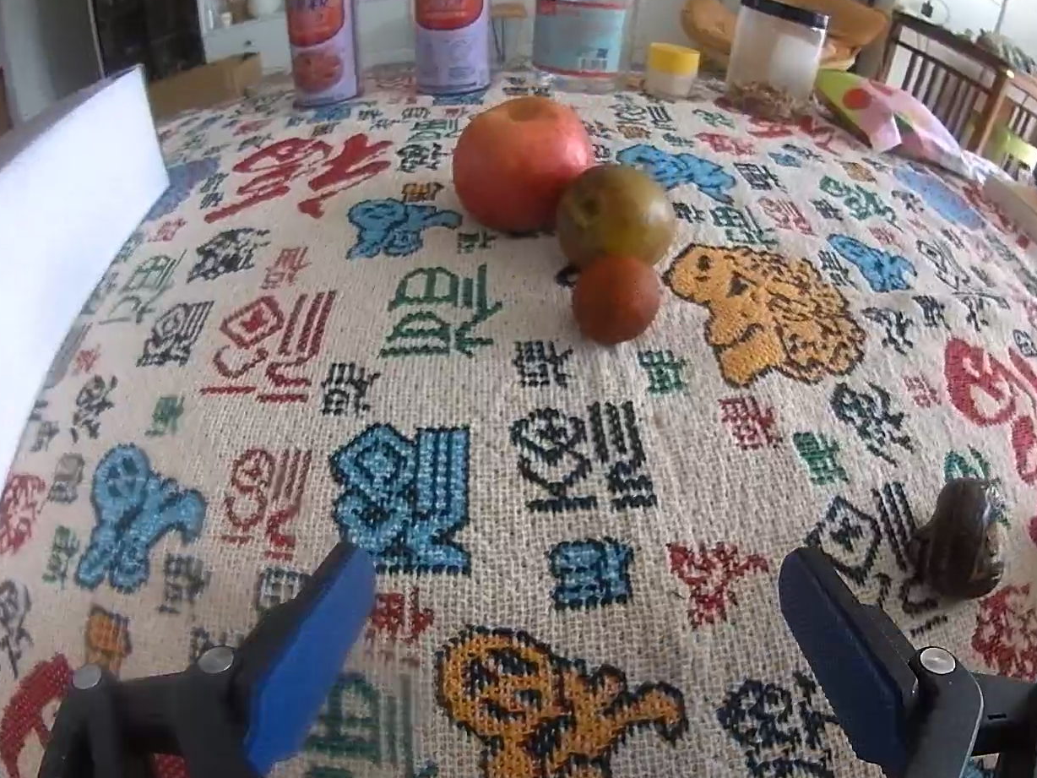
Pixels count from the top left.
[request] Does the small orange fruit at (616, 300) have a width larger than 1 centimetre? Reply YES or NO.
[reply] YES
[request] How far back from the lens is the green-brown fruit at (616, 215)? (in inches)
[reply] 7.3 inches
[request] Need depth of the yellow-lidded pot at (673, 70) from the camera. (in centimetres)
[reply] 37.8 centimetres
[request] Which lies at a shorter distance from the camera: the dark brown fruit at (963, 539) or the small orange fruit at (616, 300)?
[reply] the dark brown fruit
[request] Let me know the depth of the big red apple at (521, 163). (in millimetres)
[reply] 198 millimetres
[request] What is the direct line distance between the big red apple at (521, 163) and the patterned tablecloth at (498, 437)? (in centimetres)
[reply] 11.6 centimetres
